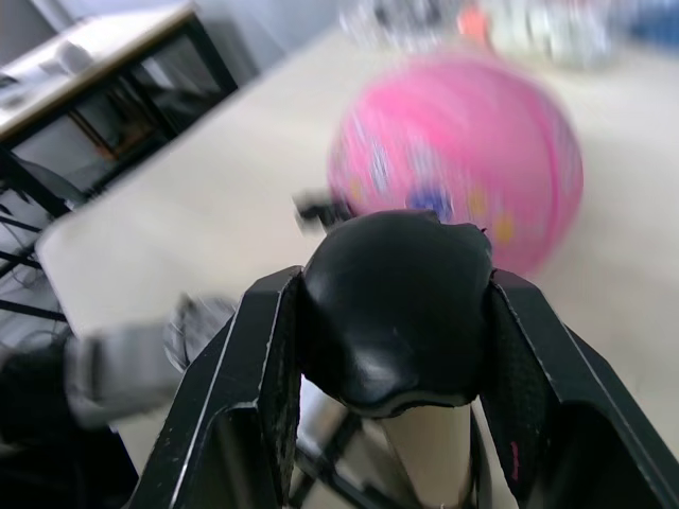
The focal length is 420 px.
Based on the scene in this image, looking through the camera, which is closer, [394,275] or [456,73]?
[394,275]

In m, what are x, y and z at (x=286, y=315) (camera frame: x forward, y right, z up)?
(0.079, -0.010, -0.012)

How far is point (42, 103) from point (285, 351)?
4.902ft

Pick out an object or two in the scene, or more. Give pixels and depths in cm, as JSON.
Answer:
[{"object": "ball", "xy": [456, 159], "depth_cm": 24.2}]

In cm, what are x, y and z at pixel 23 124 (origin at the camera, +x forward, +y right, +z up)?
(118.4, -92.7, 37.3)

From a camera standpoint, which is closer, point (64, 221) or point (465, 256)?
point (465, 256)

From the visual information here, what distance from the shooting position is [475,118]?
9.63 inches

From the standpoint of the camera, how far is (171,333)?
0.916 feet

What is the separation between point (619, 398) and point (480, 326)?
0.024 m

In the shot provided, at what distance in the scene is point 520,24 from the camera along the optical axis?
509mm

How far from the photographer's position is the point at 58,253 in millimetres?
638

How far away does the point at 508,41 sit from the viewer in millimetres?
523

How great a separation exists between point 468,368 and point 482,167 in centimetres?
19.3

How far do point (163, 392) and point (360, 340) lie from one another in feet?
0.837

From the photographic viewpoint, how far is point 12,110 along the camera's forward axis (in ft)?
4.018

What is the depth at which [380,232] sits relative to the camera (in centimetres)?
8.9

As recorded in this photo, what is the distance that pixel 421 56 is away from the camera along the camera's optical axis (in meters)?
0.648
